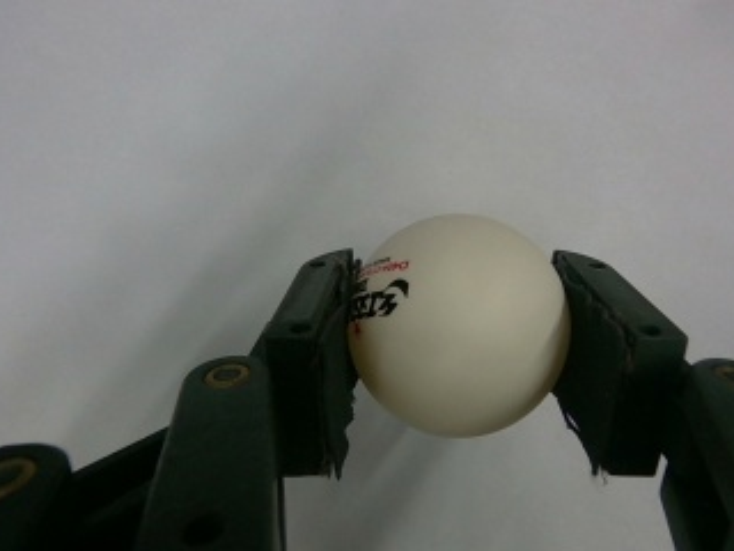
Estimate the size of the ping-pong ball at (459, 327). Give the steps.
Real size ≈ 3.4 cm
Opposite edges: (459, 214), (459, 435)
Apparent size = 435 - 214 = 221 px
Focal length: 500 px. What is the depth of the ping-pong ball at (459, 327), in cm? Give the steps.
Distance = focal length * real size / apparent size = 500 * 3.4 / 221 = 7.7 cm
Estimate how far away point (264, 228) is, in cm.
15.4
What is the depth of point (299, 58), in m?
0.166
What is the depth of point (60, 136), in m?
0.155
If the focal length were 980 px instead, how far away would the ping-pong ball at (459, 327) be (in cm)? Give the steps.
Distance = focal length * real size / apparent size = 980 * 3.4 / 221 = 15.1 cm
